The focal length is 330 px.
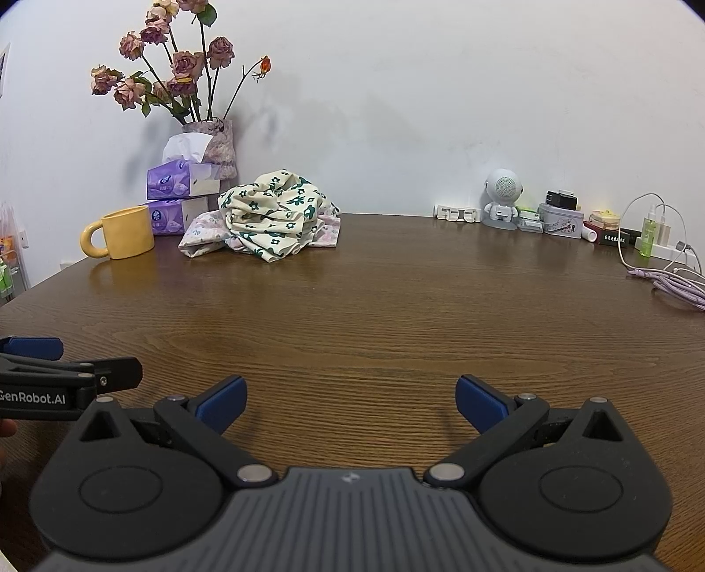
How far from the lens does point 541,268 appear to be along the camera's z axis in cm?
42.1

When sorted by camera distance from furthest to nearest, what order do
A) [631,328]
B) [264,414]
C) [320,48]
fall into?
1. [320,48]
2. [631,328]
3. [264,414]

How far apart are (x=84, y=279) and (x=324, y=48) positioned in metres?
0.700

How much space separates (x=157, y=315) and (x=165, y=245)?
0.997 ft

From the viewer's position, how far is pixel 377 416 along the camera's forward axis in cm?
18.1

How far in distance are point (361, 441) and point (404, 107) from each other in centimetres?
71.8

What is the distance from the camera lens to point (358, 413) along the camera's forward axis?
7.20 inches

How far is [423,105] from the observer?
647 millimetres

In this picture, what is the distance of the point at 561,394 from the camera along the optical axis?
185 mm

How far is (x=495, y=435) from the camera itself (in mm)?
69

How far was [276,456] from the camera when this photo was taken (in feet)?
0.496

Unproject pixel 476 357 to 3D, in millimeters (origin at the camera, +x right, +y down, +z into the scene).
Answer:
(93, 45, 232)

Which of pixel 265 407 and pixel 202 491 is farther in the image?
pixel 265 407

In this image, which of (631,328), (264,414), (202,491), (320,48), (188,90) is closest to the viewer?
(202,491)

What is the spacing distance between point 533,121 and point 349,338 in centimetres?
71.9

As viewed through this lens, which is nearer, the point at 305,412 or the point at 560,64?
the point at 305,412

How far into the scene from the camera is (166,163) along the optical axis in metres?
0.579

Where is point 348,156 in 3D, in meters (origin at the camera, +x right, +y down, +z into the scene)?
(-0.010, -0.331, 0.720)

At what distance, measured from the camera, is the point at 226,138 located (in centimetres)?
65.9

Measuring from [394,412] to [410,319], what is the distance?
11.7cm

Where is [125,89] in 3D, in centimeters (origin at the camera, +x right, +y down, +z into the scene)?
(-46.9, -43.2, 45.4)

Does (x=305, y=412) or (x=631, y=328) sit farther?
(x=631, y=328)

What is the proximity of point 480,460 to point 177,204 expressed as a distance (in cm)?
65.8
